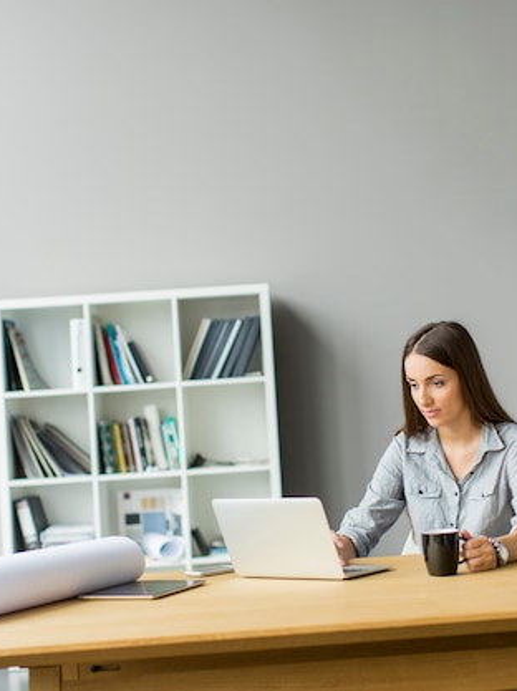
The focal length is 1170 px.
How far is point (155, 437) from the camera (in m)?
4.71
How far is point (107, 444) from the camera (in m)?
4.66
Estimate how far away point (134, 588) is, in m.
2.35
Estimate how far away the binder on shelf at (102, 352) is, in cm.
469.5
